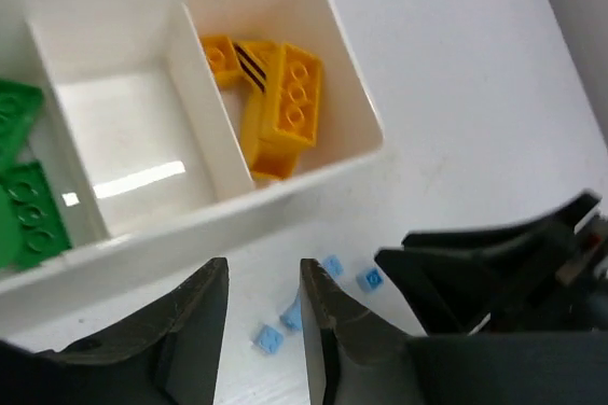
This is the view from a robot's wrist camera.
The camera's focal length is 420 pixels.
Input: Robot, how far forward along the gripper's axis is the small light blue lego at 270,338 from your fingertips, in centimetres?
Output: The small light blue lego at 270,338 is 4.5 centimetres ahead.
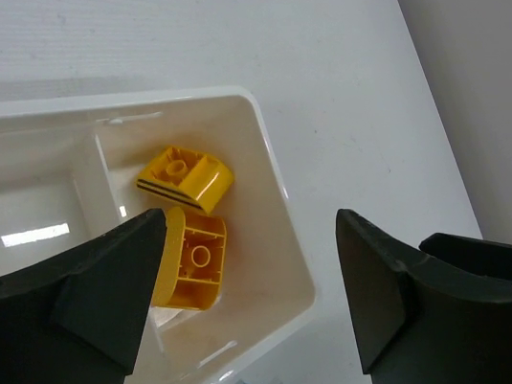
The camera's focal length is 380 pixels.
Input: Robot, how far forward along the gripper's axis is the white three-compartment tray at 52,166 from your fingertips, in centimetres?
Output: The white three-compartment tray at 52,166 is 5.9 centimetres ahead.
